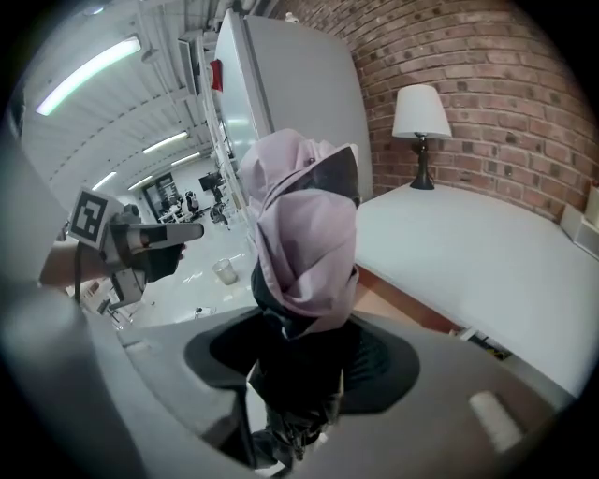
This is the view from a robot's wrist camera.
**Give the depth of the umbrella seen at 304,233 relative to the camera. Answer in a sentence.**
Measured from the camera, the umbrella seen at 304,233 is 64 mm away.

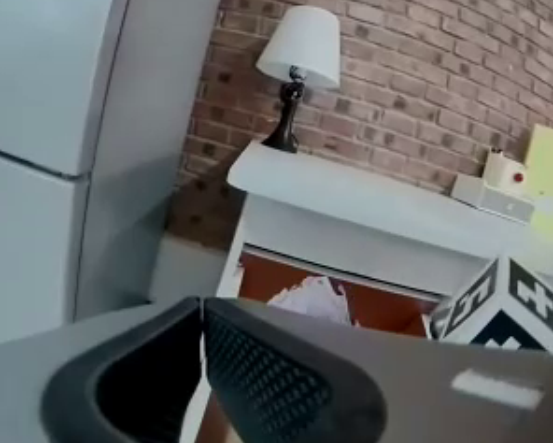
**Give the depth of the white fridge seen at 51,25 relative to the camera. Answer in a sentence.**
Measured from the camera, the white fridge seen at 51,25 is 190 mm away.

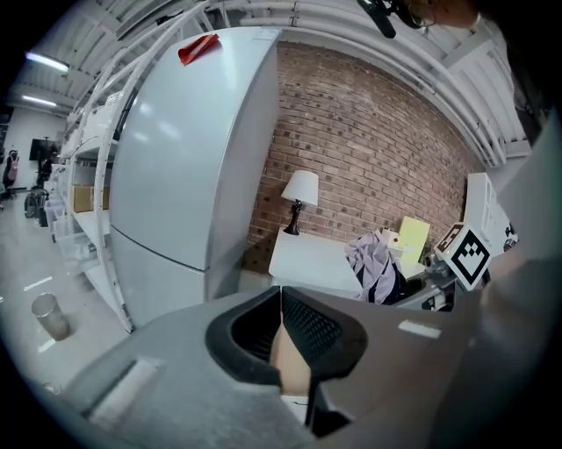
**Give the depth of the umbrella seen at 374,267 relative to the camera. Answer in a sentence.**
Measured from the camera, the umbrella seen at 374,267 is 164 mm away.

